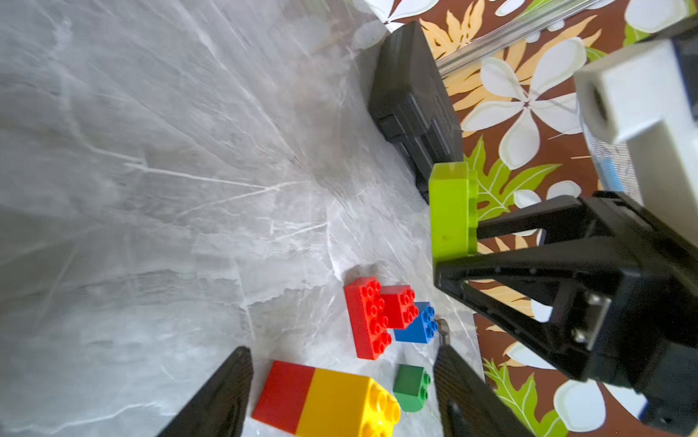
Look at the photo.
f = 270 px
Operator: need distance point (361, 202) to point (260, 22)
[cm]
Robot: 18.8 centimetres
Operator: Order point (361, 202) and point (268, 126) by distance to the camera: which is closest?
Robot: point (268, 126)
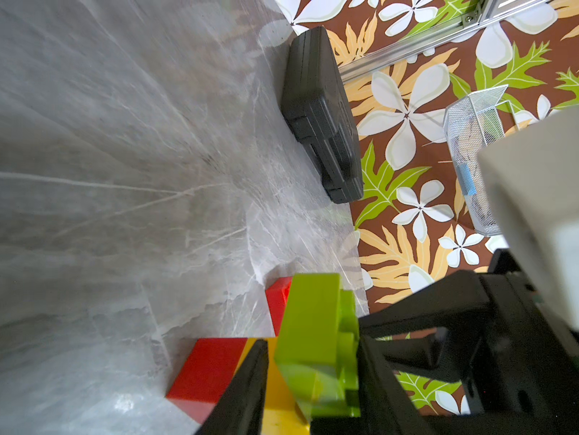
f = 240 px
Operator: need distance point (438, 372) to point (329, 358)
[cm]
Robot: 9.5 centimetres
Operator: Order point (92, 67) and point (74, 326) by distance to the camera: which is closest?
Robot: point (74, 326)
